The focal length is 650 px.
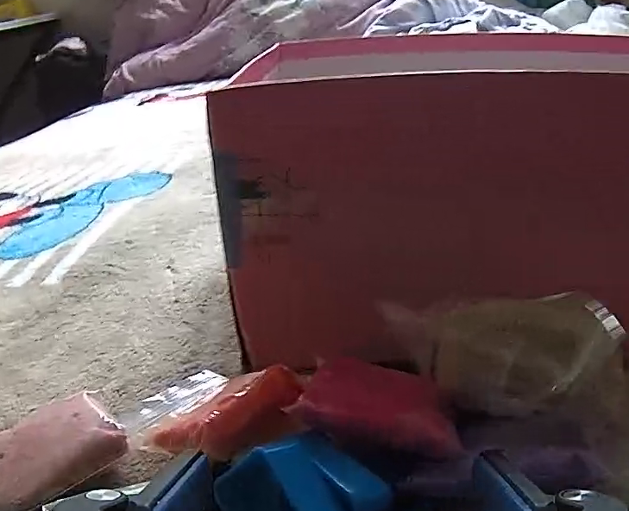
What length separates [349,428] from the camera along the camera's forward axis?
15.7cm

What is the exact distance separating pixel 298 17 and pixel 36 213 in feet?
2.654

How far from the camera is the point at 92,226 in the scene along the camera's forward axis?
1.406 feet

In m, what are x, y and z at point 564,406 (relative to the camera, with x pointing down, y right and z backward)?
(0.037, 0.062, -0.148)

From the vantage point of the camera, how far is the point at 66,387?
23.9 cm

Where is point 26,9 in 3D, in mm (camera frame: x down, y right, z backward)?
(-751, -864, -1706)

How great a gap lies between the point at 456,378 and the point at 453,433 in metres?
0.015

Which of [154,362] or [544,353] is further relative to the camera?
[154,362]

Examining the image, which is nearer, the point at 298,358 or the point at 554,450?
the point at 554,450

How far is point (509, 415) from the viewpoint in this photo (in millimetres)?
157

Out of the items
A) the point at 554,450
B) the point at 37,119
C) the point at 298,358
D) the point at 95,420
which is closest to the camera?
the point at 554,450

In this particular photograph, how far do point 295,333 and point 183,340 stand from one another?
6.0 cm

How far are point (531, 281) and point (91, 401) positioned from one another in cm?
15.7

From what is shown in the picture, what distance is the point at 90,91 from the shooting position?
4.946 feet

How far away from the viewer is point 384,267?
0.727ft

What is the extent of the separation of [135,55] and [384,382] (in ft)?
4.117

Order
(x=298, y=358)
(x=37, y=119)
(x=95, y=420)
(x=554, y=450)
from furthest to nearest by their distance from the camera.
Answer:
(x=37, y=119) > (x=298, y=358) > (x=95, y=420) > (x=554, y=450)

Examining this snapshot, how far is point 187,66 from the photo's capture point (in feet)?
3.794

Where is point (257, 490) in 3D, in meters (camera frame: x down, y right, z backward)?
(0.055, -0.014, -0.146)

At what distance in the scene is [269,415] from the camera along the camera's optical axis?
0.165 m

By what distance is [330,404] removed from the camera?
160 millimetres

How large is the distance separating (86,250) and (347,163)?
0.760 ft

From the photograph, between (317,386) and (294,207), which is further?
(294,207)
